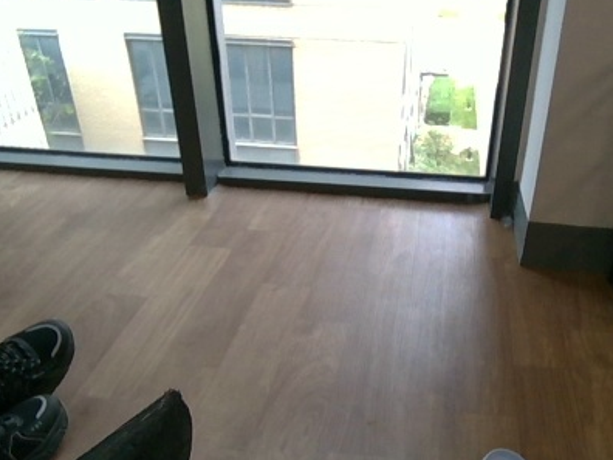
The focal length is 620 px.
Prompt: Give the depth of the spot at (383,442) relative to the camera.
A) 790 millimetres
B) 515 millimetres
C) 1213 millimetres
Response: A

Prompt: The spot at (457,391) or the spot at (476,10), farther from camera?
A) the spot at (457,391)
B) the spot at (476,10)
Response: B

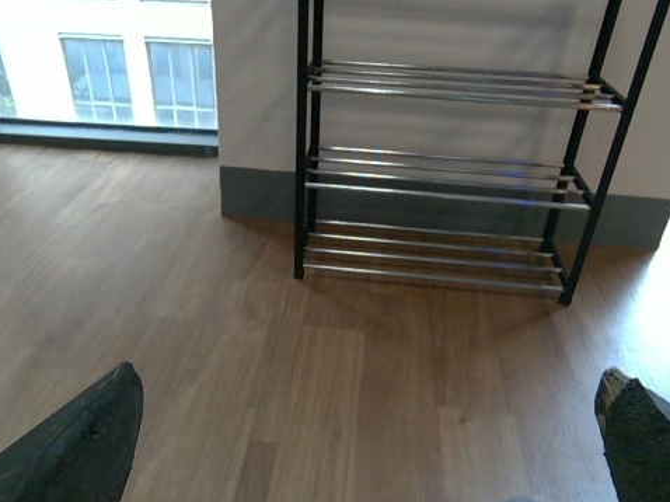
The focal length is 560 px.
Prompt: Give the depth of the spot at (227,65) relative to the camera.
A) 358 millimetres
B) 626 millimetres
C) 1092 millimetres
Response: C

Prompt: The spot at (194,361) or the spot at (87,187), farther from camera?
A) the spot at (194,361)
B) the spot at (87,187)
Response: B

